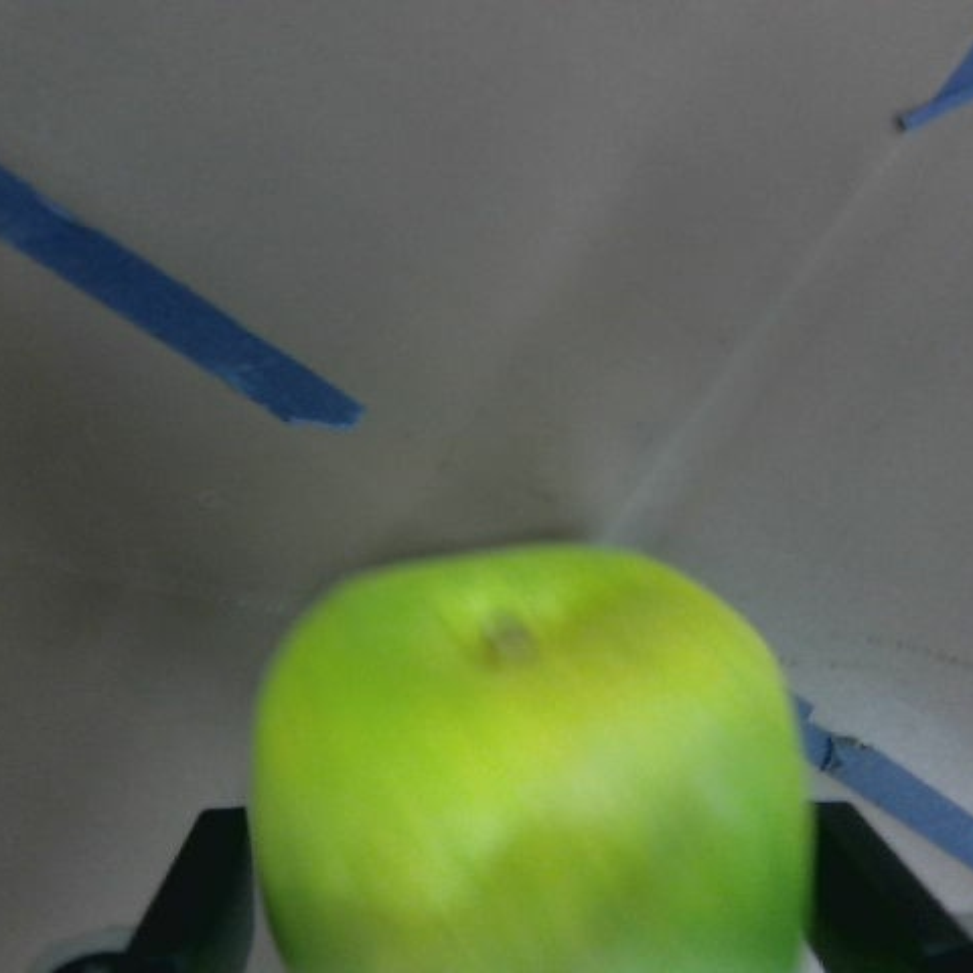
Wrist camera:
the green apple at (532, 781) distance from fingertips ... 0.022 meters
